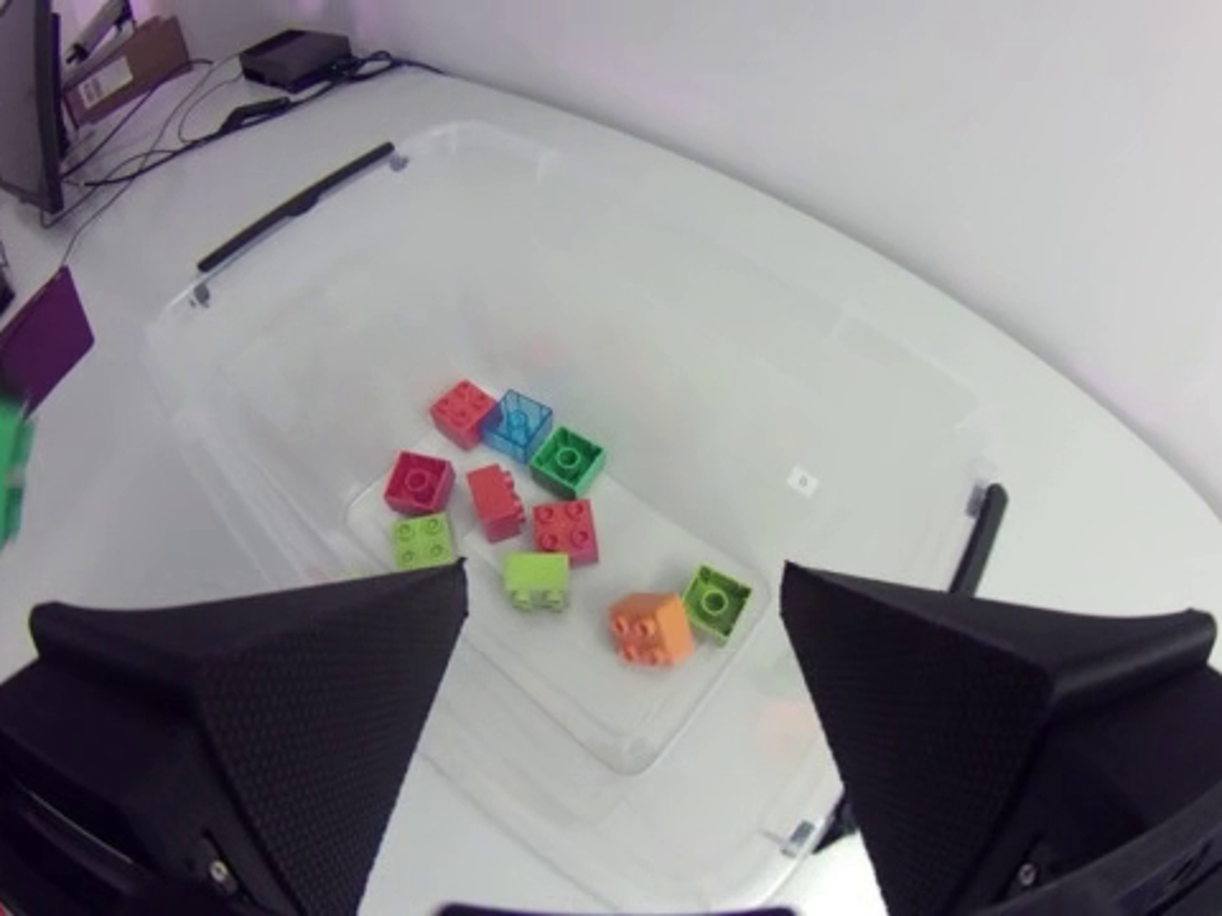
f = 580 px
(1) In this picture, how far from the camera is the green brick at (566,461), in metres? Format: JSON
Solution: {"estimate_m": 0.329}
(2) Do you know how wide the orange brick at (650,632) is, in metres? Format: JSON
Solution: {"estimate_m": 0.037}
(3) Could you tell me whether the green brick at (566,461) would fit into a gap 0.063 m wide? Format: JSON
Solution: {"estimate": true}
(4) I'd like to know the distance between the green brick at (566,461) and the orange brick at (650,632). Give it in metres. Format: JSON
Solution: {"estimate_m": 0.111}
